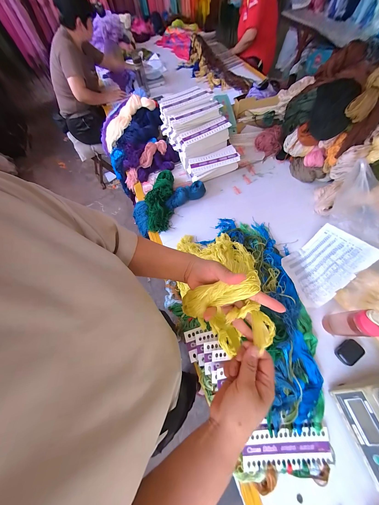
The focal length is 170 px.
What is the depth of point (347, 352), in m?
0.536
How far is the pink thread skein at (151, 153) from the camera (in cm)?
96.4
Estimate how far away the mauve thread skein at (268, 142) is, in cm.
95.2
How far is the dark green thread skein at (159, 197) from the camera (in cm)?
84.8
